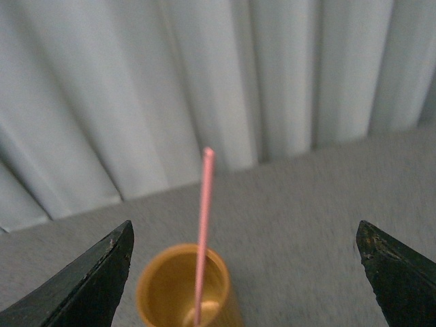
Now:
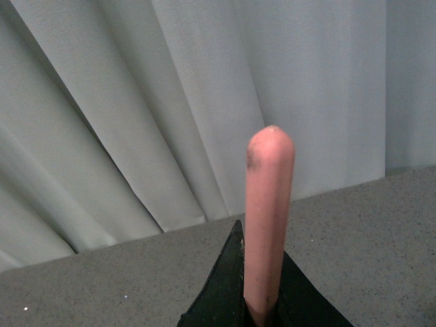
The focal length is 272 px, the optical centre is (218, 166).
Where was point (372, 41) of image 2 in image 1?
[152, 80]
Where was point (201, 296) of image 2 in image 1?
on the gripper
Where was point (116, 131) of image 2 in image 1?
out of view
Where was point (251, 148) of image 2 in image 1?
moved
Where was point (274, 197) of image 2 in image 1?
moved
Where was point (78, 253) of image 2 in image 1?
out of view
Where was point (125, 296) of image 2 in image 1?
out of view
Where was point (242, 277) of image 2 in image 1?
on the gripper
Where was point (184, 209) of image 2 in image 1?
[20, 214]
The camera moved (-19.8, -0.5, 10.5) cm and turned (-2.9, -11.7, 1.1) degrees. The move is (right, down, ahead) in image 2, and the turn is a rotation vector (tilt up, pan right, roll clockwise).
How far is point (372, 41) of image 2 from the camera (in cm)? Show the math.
In image 1: (152, 80)
Lens distortion: small
Without the rotation = (152, 80) rotated by (2.9, 11.7, -1.1) degrees = (206, 68)
Shift in x = 206 - 372 = -166 px
Pixels from centre = 206 - 218 = -12 px
Depth = (focal length * move right - pixels from centre * move ahead) / shift = (272 * (-19.8) - (-12) * 10.5) / (-166) = (-5385.6 - (-126)) / (-166) = -5259.6 / (-166) = 31.7 cm
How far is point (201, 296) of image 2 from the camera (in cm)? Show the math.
In image 1: it moves with the camera, so can't triangulate
Estimated depth ≈ 6.4 cm
